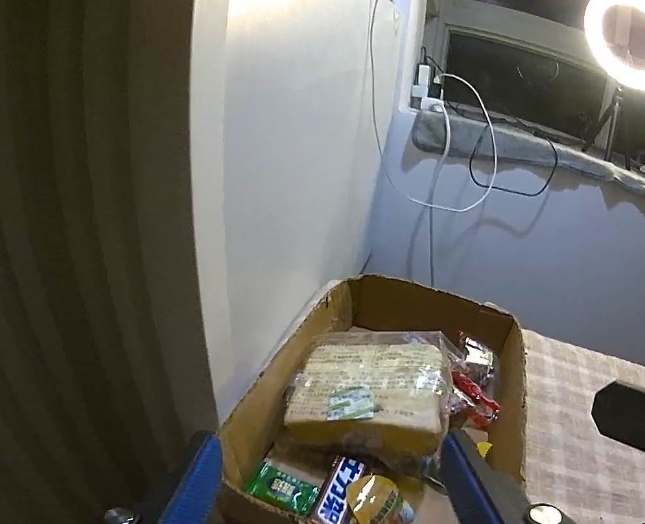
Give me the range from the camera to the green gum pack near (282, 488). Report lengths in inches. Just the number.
8.8
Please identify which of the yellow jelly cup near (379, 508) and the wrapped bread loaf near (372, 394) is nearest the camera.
yellow jelly cup
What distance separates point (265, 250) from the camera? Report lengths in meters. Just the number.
0.330
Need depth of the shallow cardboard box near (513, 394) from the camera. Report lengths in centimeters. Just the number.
26.6
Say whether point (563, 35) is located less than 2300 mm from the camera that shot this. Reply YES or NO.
YES.
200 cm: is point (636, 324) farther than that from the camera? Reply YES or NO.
NO.
